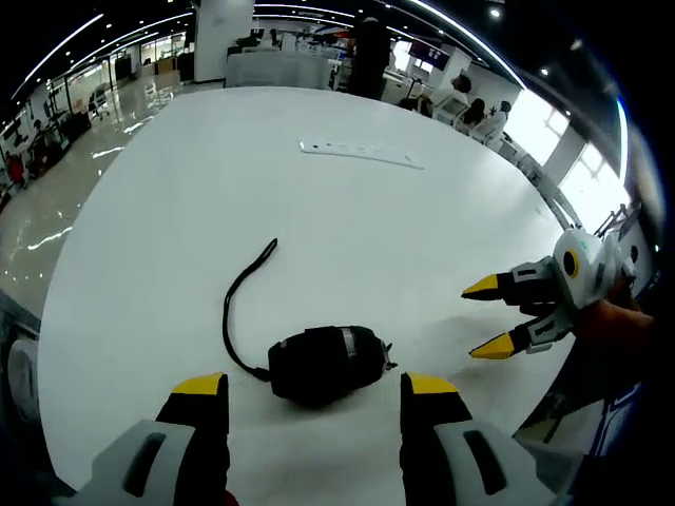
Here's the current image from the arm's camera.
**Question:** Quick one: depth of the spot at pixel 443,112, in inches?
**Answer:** The depth of the spot at pixel 443,112 is 83.9 inches.

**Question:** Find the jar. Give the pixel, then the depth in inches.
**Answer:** I don't see the jar anywhere in the frame.

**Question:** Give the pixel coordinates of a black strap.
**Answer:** 230,292

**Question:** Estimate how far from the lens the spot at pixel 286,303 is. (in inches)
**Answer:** Looking through the camera, the spot at pixel 286,303 is about 9.0 inches away.

